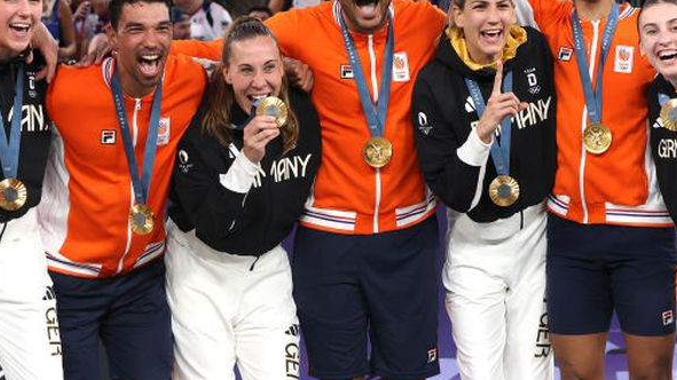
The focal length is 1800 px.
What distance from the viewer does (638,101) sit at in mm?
6902

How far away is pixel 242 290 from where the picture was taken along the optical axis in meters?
6.70

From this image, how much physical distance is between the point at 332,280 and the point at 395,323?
0.29m

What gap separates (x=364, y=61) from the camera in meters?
6.84

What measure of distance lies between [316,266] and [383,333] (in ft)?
1.18

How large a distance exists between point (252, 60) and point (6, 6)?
909mm

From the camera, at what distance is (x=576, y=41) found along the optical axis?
22.8 ft

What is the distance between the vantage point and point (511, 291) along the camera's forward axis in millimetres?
6958

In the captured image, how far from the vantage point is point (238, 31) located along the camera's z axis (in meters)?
6.60

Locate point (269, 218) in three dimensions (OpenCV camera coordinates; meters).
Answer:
(-0.25, 0.10, 6.63)

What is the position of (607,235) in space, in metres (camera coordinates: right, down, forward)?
(1.02, 0.17, 6.87)

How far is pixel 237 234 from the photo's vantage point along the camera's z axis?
6604 mm

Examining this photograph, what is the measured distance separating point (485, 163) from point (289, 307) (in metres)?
0.91

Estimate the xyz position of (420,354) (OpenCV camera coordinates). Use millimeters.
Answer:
(311, 622, 6851)

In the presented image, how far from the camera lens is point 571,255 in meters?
6.91

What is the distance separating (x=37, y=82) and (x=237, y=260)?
39.1 inches

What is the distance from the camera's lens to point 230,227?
654cm

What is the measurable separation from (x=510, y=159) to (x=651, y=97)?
58 cm
